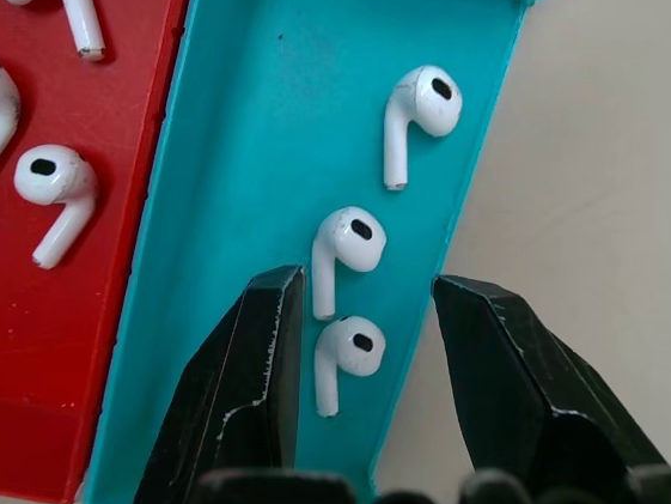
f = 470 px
Can you tell if the spot at pixel <180, 99> is closer to the camera than the spot at pixel <354, 155>? Return JSON. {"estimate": true}
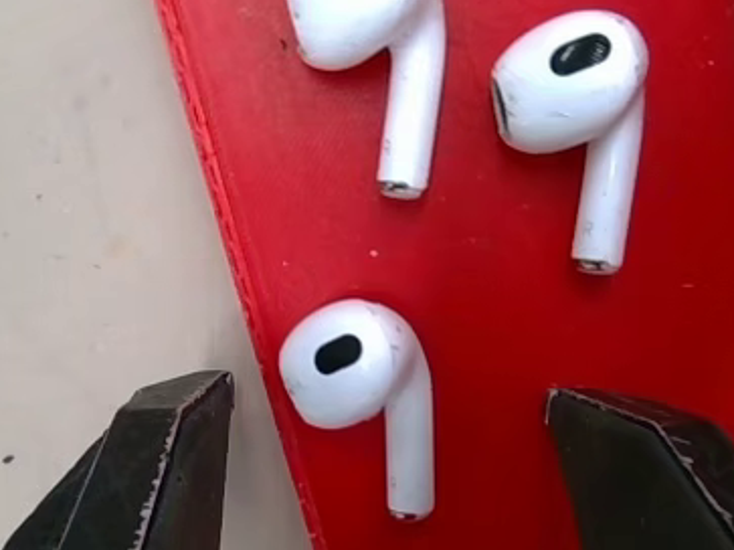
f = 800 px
Can you tell if the spot at pixel <476, 243> is closer to the camera than the spot at pixel <114, 460>? Return JSON. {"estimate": false}
